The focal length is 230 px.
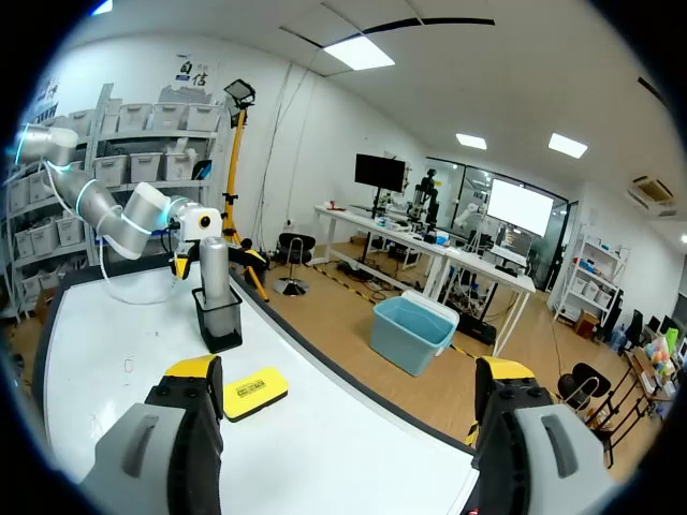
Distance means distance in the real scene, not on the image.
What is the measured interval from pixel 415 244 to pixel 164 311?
1713mm

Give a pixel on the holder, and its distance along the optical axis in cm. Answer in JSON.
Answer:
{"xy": [223, 322], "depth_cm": 33.5}

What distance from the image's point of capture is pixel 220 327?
0.335m

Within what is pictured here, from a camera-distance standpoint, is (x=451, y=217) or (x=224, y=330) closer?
(x=224, y=330)

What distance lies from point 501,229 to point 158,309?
2327 mm

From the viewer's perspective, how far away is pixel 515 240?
5.434 feet

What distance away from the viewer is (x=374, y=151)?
3807 mm

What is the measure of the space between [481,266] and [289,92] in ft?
9.372

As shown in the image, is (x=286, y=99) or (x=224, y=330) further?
(x=286, y=99)

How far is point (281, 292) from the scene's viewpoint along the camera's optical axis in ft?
6.914

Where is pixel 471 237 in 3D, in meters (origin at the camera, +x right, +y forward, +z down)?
(1.563, 2.580, -0.319)

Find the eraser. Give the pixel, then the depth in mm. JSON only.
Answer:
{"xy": [256, 394], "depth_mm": 259}

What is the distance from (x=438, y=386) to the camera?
1.279m

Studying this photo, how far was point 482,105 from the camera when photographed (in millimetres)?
2173

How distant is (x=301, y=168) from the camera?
2829 mm

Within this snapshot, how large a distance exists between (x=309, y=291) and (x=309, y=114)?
2.301m

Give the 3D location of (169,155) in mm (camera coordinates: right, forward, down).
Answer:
(-1420, 1206, -849)

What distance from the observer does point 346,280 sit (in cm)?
263.5
